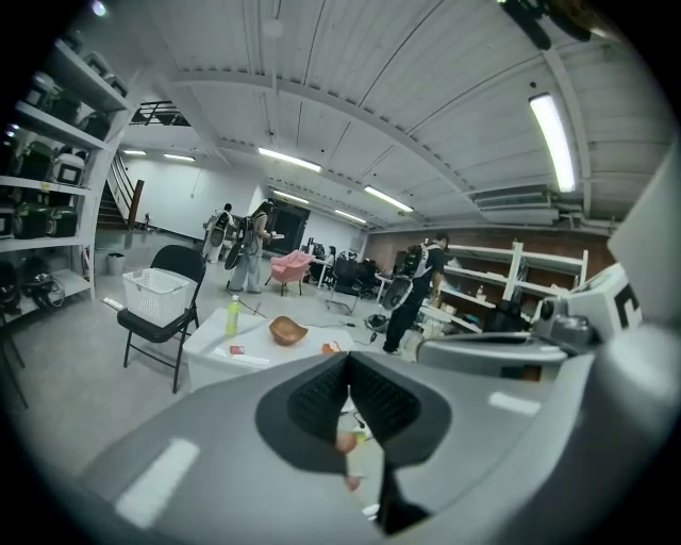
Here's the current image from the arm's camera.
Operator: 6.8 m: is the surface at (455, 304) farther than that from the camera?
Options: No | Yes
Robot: No
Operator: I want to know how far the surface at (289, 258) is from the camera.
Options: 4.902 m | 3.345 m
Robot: 3.345 m
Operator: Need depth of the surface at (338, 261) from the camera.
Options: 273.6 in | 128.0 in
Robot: 128.0 in
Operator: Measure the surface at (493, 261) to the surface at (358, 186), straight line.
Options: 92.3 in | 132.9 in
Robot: 132.9 in
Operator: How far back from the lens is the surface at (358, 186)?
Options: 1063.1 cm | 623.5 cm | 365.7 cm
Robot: 365.7 cm
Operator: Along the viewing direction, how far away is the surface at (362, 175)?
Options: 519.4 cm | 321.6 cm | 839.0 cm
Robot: 321.6 cm
